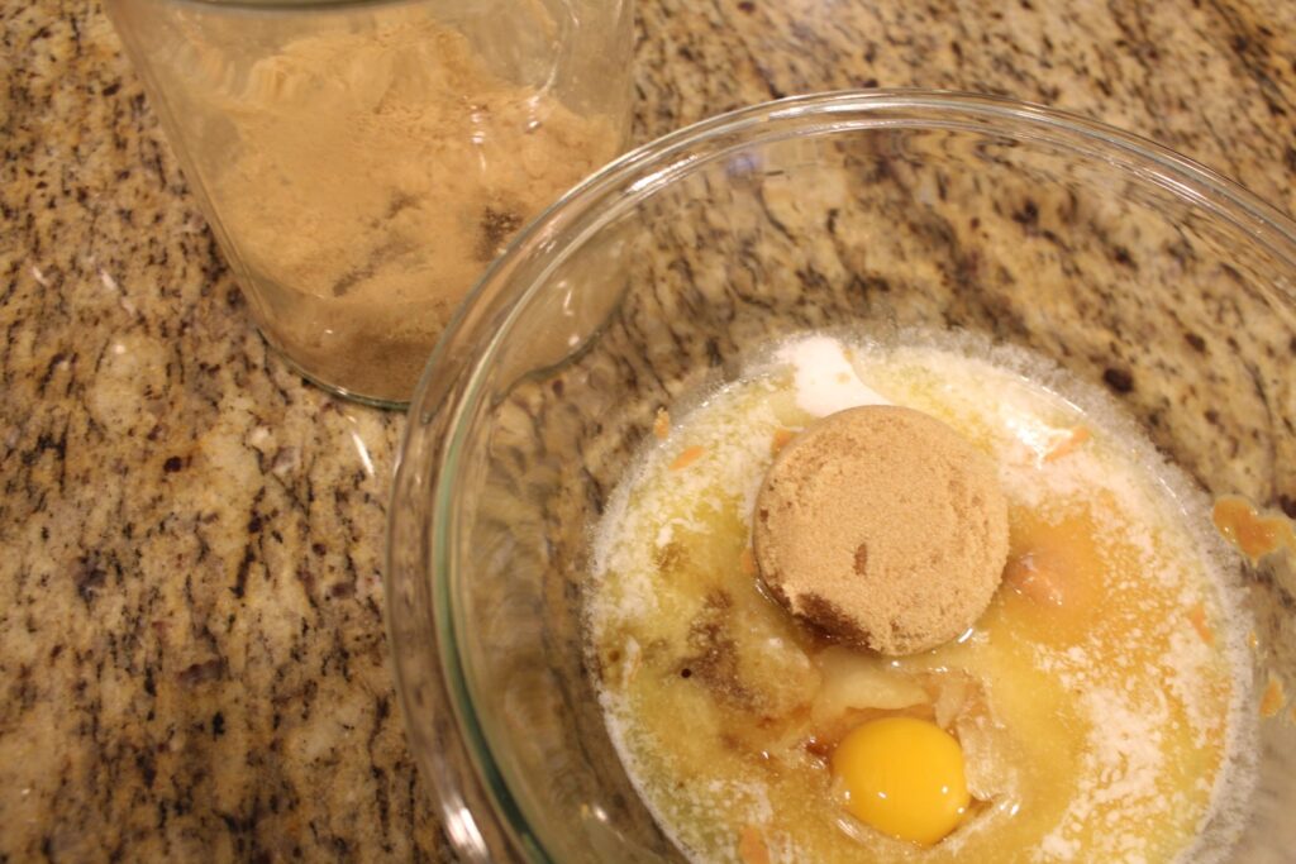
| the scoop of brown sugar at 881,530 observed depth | 49.3 centimetres |
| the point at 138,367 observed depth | 55.3 centimetres |
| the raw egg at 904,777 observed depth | 47.3 centimetres |
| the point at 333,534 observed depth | 52.8 centimetres |
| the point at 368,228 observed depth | 48.2 centimetres |
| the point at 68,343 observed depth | 55.7 centimetres |
